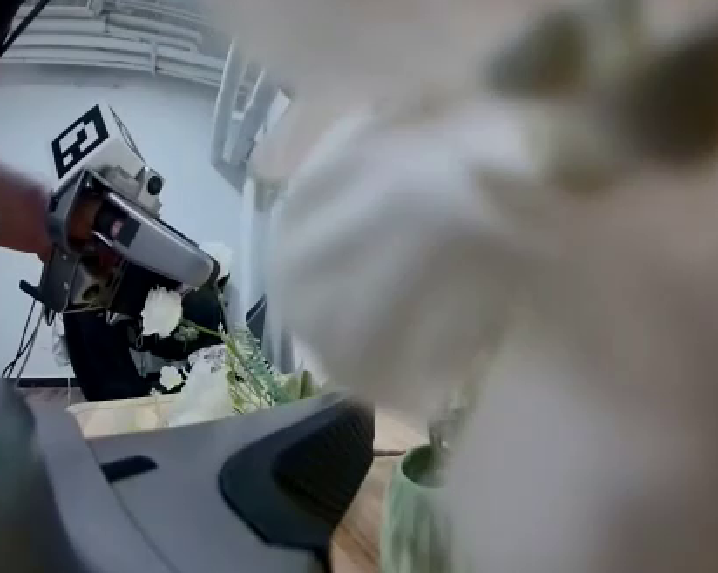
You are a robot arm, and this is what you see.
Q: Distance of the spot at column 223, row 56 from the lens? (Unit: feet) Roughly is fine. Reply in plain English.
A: About 6 ft.
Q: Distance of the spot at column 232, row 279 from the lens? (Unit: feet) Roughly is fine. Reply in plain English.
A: About 8 ft.
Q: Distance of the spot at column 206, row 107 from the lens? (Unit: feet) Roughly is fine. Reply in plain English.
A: About 7 ft.
